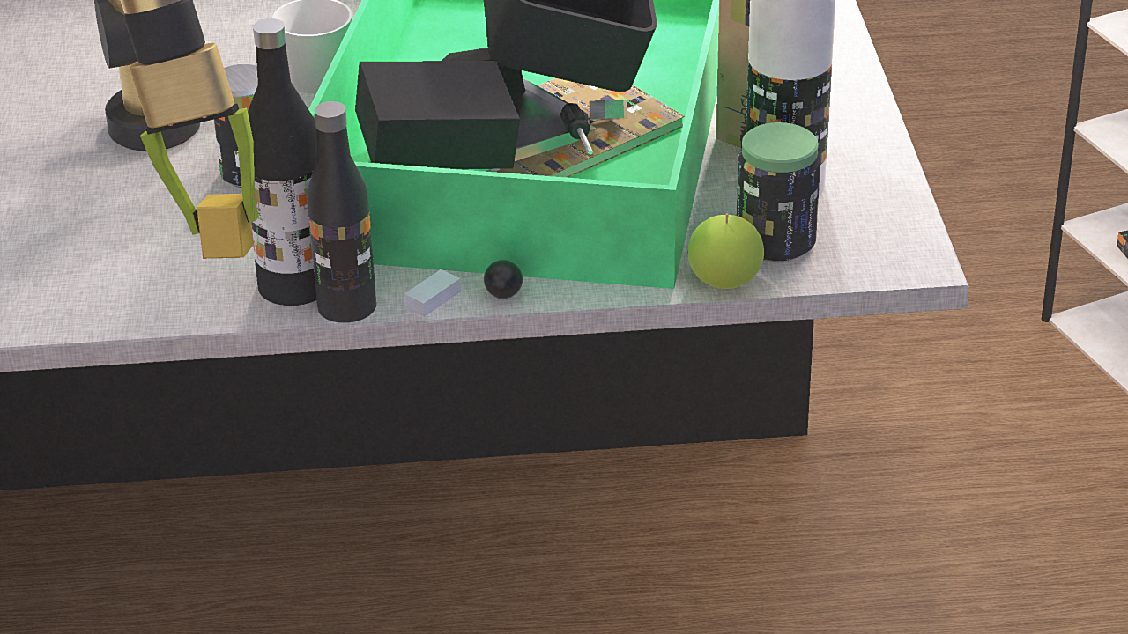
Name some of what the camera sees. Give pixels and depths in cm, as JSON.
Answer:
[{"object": "block", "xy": [224, 226], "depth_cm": 220.0}, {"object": "screwdriver", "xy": [576, 123], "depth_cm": 248.2}]

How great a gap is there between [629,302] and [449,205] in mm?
207

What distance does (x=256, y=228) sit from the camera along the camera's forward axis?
2354 mm

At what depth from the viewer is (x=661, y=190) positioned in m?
2.338

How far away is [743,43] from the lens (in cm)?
254.5

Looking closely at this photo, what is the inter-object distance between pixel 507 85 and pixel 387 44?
250 millimetres

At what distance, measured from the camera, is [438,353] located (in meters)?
3.393

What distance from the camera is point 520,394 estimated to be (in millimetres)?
3449

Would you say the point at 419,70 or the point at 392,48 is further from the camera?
the point at 392,48

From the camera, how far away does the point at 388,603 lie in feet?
10.691

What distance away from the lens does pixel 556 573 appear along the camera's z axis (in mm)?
3303

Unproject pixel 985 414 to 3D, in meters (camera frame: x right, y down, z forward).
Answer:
(0.639, 0.148, 3.577)

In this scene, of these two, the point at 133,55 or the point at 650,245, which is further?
the point at 133,55

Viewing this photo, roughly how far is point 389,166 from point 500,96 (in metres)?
0.162

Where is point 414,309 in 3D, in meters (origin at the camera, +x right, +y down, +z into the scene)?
(-0.151, -0.008, 2.379)

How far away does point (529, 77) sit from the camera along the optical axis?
2.752 metres

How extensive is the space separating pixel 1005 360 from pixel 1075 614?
22.68 inches

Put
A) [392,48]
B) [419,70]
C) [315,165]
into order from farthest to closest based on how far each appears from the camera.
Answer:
[392,48], [419,70], [315,165]
